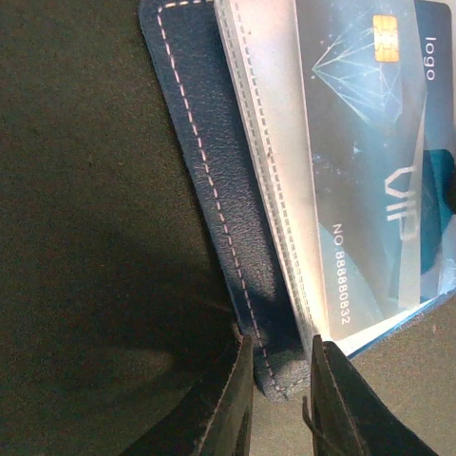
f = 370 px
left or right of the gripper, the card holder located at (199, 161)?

Pretty sure it's left.

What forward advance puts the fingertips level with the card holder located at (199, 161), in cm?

1.0 cm from the fingertips.

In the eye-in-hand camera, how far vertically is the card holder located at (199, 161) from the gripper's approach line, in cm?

Jog 4.9 cm up.

